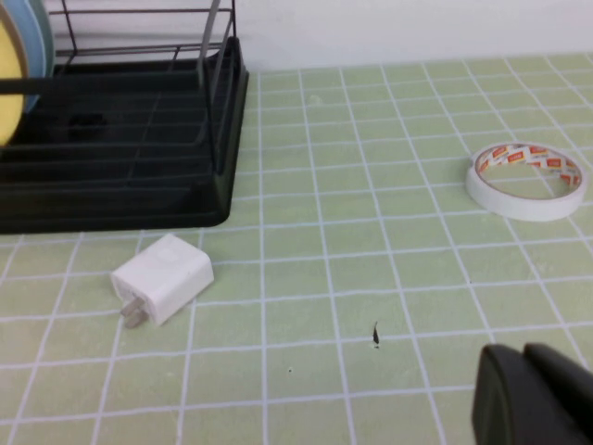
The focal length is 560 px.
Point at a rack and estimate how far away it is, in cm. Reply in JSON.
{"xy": [126, 144], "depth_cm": 53.2}
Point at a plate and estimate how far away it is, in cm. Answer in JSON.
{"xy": [38, 65], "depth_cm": 52.4}
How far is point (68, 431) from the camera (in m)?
0.34
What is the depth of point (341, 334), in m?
0.39
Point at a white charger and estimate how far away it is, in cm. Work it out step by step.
Pixel: (171, 271)
Edges: (123, 307), (202, 251)
Apparent span = √((202 − 123)² + (307 − 251)²) = 97 px
Actual span ≈ 6.7 cm
Depth = focal length × actual span ÷ apparent span = 560 × 6.7 ÷ 97 = 38.7 cm
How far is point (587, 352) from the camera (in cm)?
37.0
